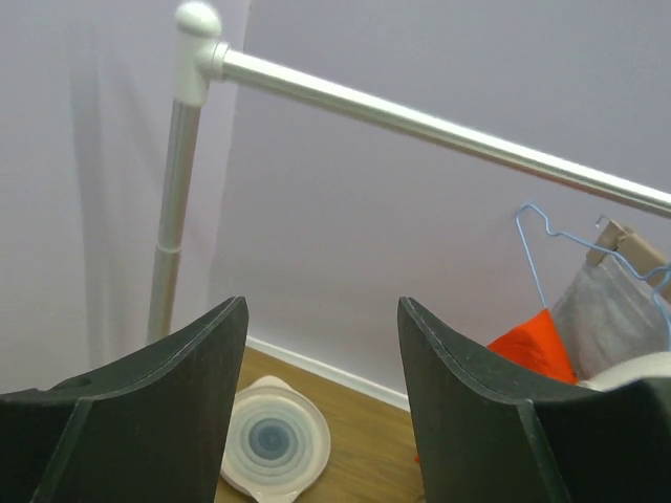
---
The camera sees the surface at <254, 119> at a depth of 60.8 centimeters.
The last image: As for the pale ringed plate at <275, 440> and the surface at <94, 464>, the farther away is the pale ringed plate at <275, 440>.
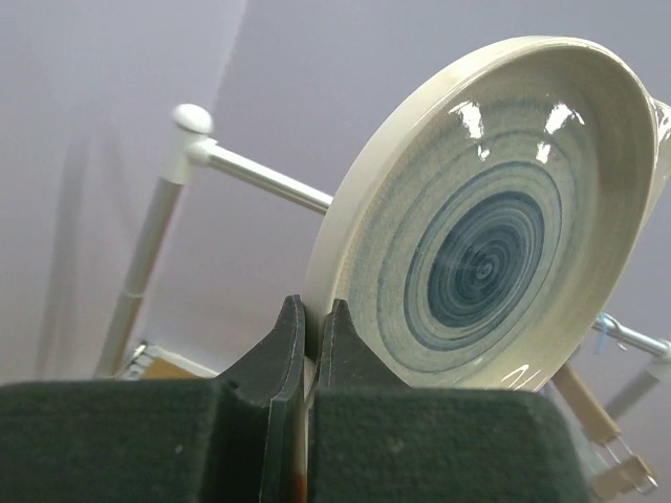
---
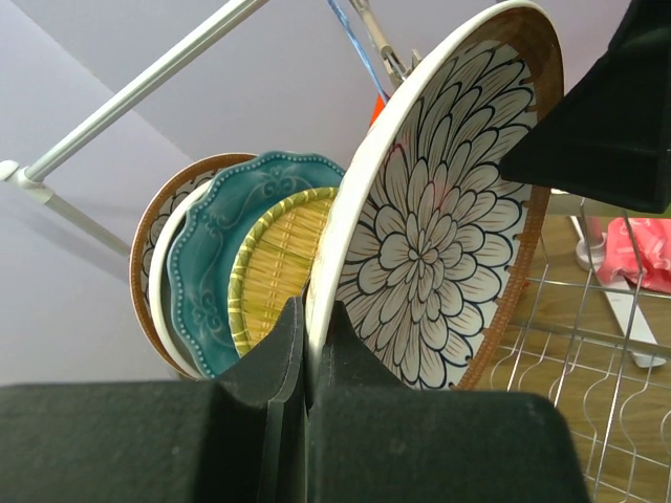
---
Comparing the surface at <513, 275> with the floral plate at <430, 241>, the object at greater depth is the surface at <513, 275>.
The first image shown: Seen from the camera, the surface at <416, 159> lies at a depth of 59.2 centimeters.
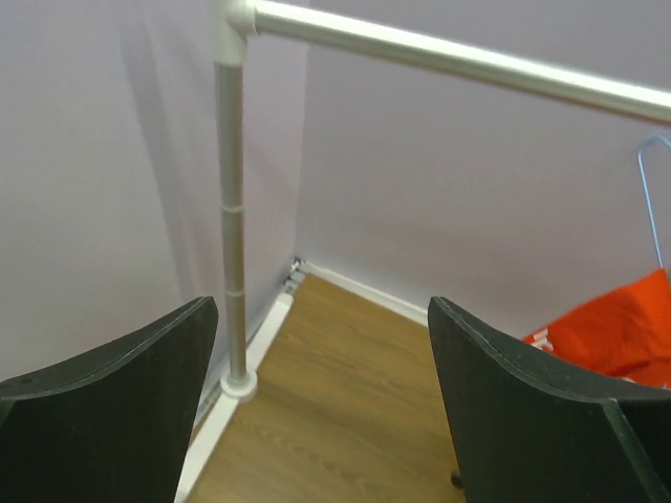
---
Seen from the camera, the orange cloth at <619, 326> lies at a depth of 43.5 centimeters.
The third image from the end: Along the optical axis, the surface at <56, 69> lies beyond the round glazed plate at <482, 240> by 10.3 centimeters.
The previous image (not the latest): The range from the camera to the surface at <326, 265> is 10.2 centimeters.
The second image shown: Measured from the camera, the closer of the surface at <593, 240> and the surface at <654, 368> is the surface at <593, 240>.
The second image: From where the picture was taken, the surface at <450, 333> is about 19.6 centimeters away.
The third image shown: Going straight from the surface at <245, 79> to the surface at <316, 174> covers 46.0 centimeters.
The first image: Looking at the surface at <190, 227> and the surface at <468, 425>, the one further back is the surface at <190, 227>.
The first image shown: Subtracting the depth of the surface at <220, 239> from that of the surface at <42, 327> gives -37.5 centimeters.
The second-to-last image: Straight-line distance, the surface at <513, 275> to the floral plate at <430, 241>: 8.4 centimeters.
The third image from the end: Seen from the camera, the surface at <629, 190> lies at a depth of 20.1 centimeters.
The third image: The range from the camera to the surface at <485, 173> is 22.0 centimeters.
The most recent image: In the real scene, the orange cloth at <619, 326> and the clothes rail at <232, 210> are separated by 41.9 centimeters, point to point.
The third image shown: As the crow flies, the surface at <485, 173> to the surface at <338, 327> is 14.9 centimeters.
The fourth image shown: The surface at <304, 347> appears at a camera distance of 72.4 centimeters.
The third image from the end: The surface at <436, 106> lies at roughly 11.1 centimeters from the camera.
